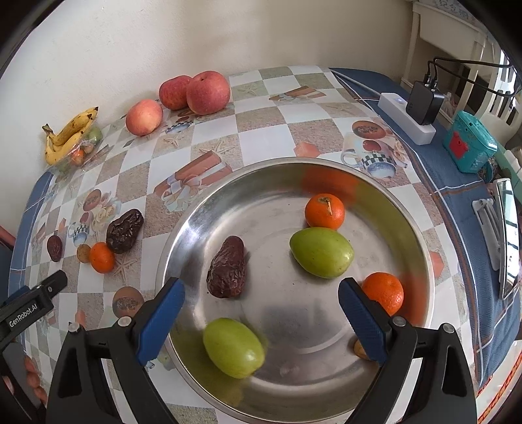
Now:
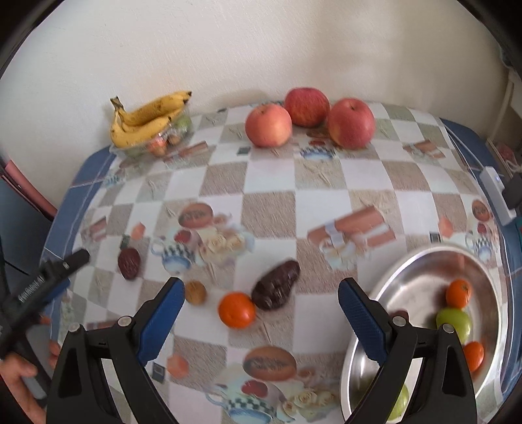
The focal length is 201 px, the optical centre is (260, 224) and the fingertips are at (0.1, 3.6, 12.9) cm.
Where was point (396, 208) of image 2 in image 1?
[236, 147]
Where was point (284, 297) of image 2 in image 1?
[129, 240]
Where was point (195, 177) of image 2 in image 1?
[96, 172]
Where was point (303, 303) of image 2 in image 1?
[147, 245]
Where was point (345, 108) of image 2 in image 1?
[195, 82]
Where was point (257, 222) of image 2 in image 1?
[124, 192]
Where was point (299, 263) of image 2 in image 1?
[145, 213]
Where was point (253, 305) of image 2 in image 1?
[111, 251]
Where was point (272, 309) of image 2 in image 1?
[125, 253]
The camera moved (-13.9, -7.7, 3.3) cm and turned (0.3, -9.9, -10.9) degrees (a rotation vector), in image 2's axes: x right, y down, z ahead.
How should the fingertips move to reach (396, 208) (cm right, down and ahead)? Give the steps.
Match in image 1: (236, 147)
Lens distortion: too large to triangulate
Estimated depth ≈ 20.7 cm
Right of the camera ≈ 16.9 cm
Down from the camera ≈ -1.9 cm
Offset = (right, down, depth) - fingertips = (16.9, -1.9, 20.7) - (0.1, 3.6, 12.9) = (16.8, -5.5, 7.8) cm
Between the fingers? no
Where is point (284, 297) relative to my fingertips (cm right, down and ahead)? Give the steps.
Match in image 1: (129, 240)
Lens distortion: too large to triangulate
Estimated depth ≈ 17.1 cm
Right of the camera ≈ 2.2 cm
Down from the camera ≈ 6.6 cm
Offset = (right, down, depth) - fingertips = (2.2, 6.6, 17.1) - (0.1, 3.6, 12.9) = (2.1, 3.0, 4.2) cm
Between the fingers? no
